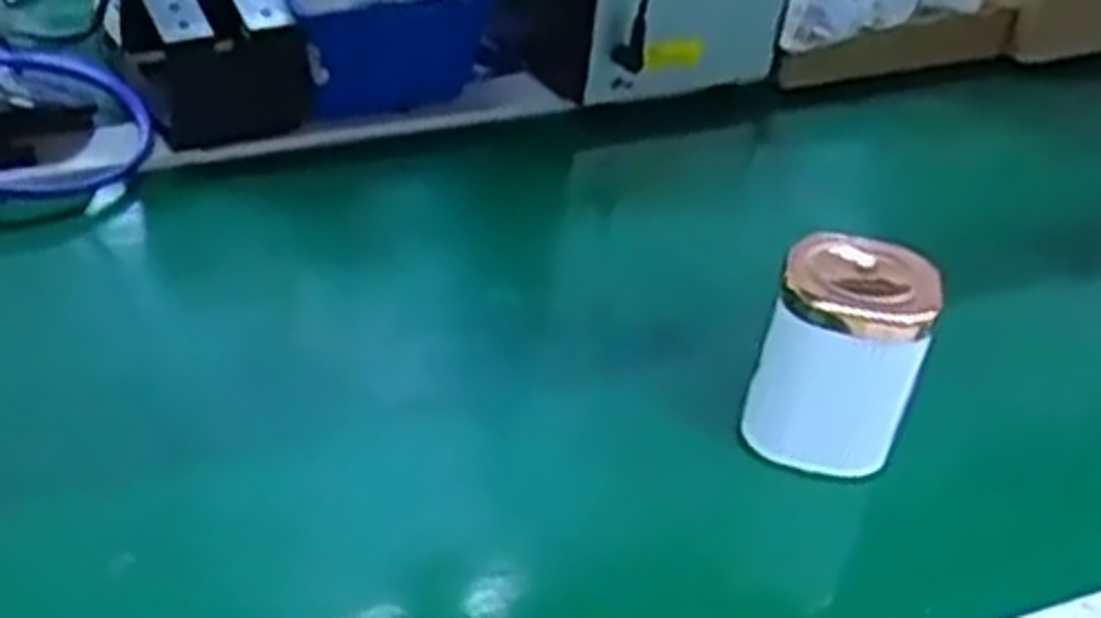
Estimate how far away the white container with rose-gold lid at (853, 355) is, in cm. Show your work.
Edges: (877, 240), (810, 474)
Physical span ~ 9.0 cm
Span in the image = sqrt((877 - 810)**2 + (474 - 240)**2) = 243 px
Focal length ~ 1330 px
Distance from the camera = focal length * physical span / span in the image = 1330 * 9.0 / 243 = 49.3 cm
